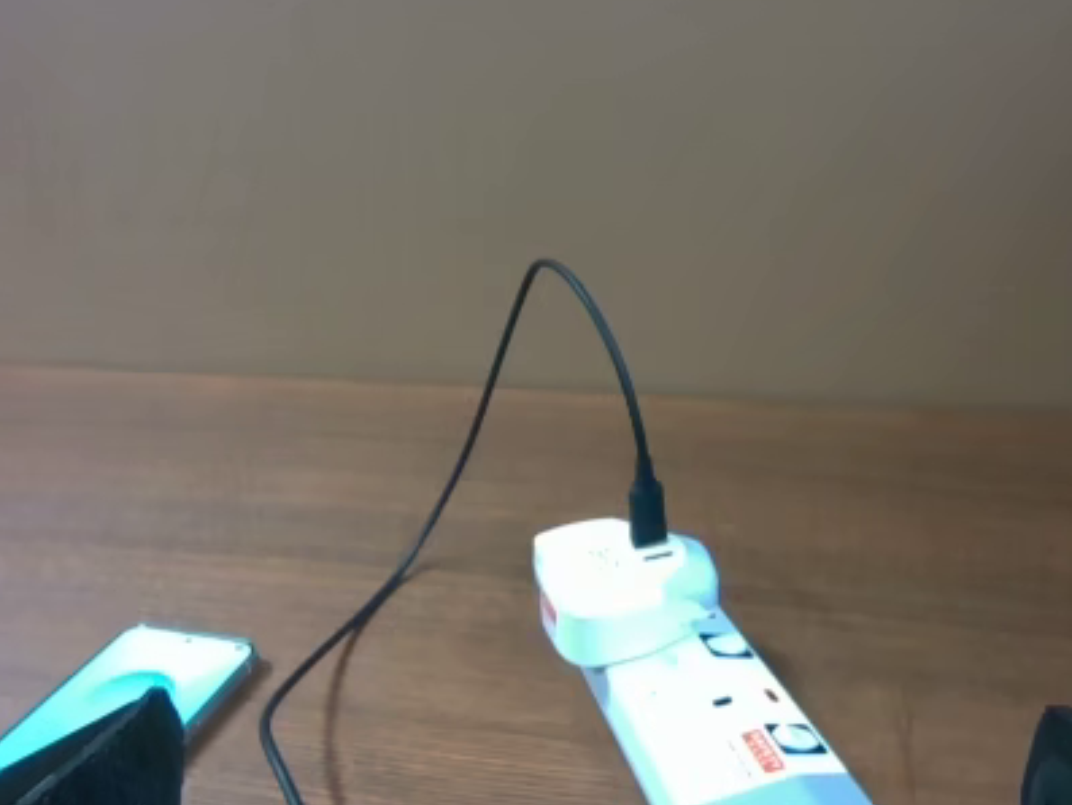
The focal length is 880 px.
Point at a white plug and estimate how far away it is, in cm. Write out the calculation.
Location: (627, 592)
Opposite edges: (542, 601), (715, 576)
Apparent size = √((715 - 542)² + (601 - 576)²) = 175 px
Real size ≈ 7.0 cm
Distance from the camera = focal length × real size / apparent size = 880 × 7.0 / 175 = 35.2 cm
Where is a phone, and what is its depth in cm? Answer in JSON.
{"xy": [195, 665], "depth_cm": 36.9}
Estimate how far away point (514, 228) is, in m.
0.612
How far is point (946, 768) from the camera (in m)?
0.327
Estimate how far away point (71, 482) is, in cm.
53.4
